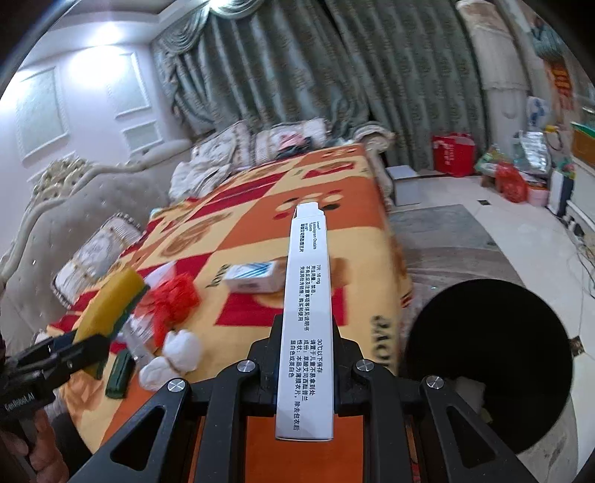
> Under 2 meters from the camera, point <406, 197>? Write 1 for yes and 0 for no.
1
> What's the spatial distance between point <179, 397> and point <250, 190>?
0.768 meters
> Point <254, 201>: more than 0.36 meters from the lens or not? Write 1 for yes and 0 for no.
1
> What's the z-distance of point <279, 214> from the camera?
0.475 meters
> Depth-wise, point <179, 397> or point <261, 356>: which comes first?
point <179, 397>
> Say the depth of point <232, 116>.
1.794 meters
